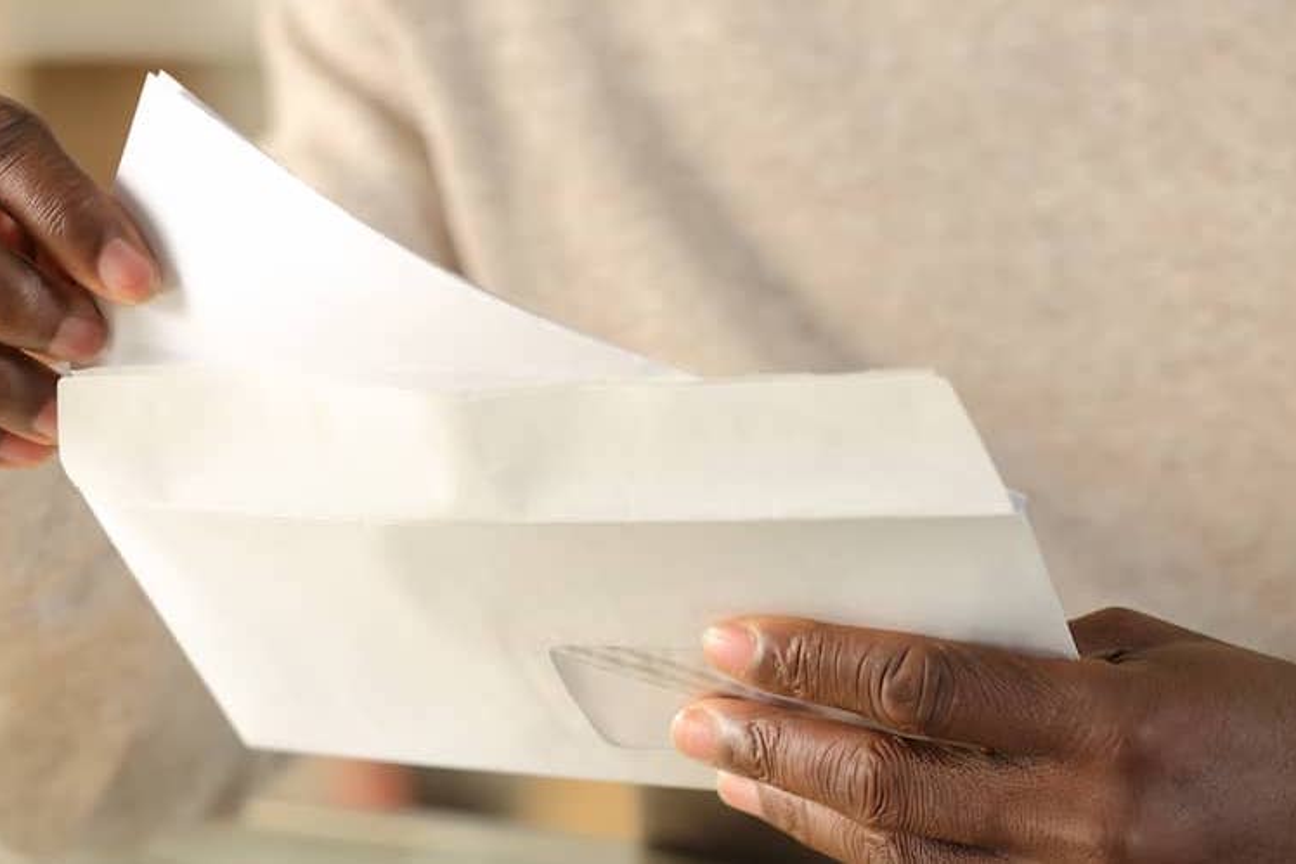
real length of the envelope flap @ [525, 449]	207 mm
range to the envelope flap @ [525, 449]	758 mm
